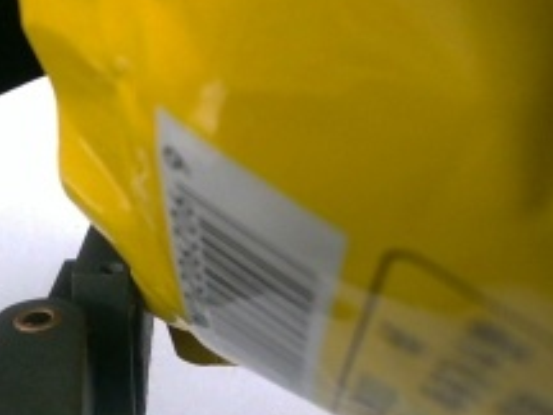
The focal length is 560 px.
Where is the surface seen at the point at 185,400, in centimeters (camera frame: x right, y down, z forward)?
(-3.4, 7.2, 20.6)

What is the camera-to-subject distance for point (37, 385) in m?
0.063

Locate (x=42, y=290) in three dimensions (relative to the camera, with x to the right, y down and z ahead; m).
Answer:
(-0.107, 0.038, 0.243)

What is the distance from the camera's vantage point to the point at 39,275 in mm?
248

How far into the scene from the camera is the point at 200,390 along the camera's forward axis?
20.8 cm

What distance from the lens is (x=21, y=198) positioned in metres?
0.282

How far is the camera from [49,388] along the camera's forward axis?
6.3cm

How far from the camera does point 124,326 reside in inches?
3.19

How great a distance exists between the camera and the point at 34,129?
321 millimetres

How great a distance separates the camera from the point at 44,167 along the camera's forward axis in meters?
0.297

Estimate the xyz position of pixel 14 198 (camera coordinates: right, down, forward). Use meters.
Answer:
(-0.141, -0.005, 0.283)

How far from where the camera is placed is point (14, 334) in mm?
71
